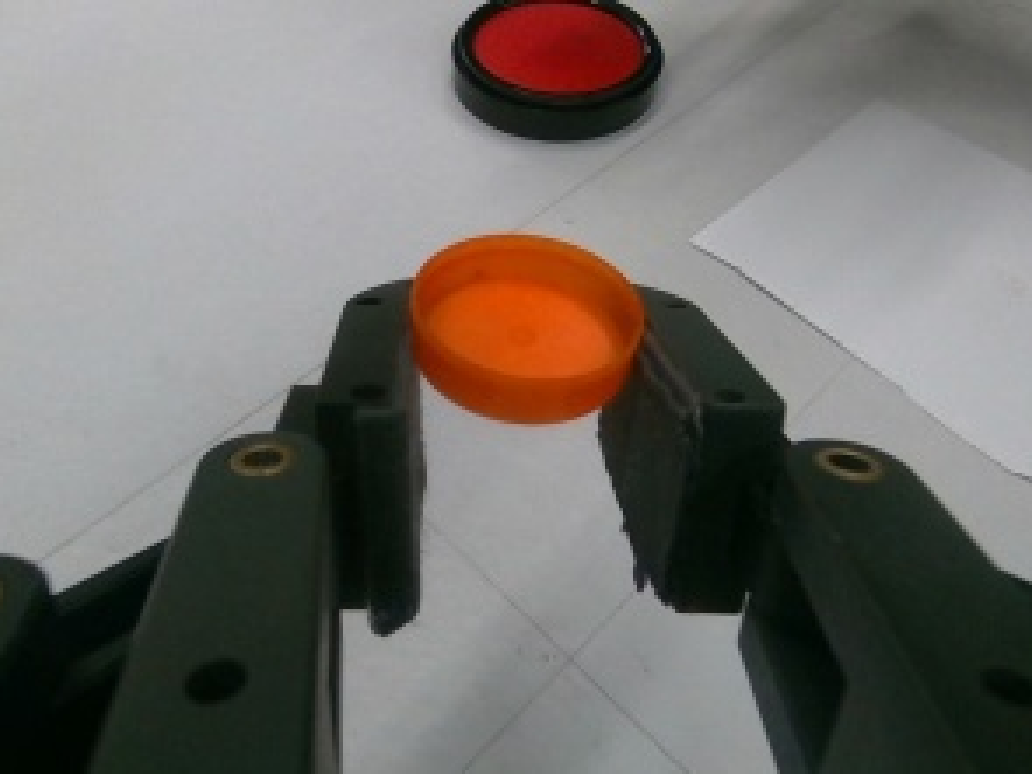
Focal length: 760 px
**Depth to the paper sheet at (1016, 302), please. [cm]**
20.4 cm

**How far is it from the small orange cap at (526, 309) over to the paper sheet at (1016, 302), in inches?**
6.7 in

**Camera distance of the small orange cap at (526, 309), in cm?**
10.8 cm

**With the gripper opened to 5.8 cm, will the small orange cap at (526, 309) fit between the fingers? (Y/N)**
Y

